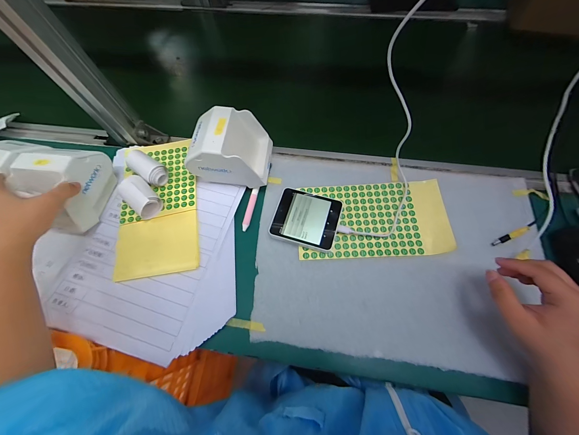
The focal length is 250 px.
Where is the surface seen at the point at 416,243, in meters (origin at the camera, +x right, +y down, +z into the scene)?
(0.189, 0.038, 0.370)

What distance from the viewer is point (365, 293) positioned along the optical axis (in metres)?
0.35

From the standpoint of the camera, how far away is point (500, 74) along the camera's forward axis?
0.54 m

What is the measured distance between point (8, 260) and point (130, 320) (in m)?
0.15

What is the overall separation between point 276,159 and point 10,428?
1.320 ft

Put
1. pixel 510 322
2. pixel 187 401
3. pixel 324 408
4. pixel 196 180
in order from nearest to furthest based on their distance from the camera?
1. pixel 324 408
2. pixel 510 322
3. pixel 196 180
4. pixel 187 401

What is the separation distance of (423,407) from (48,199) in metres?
0.47

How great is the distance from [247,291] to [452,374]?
0.28 metres

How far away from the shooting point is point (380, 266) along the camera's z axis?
0.36 metres

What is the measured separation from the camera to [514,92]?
1.669 ft

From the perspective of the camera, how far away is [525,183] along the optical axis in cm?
39.0

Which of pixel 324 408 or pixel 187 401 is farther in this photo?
pixel 187 401

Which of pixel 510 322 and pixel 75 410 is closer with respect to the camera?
pixel 75 410

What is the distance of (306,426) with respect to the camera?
0.22 m

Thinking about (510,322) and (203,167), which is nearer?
(510,322)

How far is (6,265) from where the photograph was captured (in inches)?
10.00

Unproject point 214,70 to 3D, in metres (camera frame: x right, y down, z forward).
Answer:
(-0.228, -0.450, 0.761)

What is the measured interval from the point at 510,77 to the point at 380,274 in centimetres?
51.9

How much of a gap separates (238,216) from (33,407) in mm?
279

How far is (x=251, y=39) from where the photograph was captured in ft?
2.29

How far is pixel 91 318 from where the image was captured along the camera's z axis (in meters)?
0.35

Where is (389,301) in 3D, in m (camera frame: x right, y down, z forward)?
(0.138, 0.115, 0.345)

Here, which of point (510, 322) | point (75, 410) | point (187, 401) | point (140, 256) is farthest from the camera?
point (187, 401)
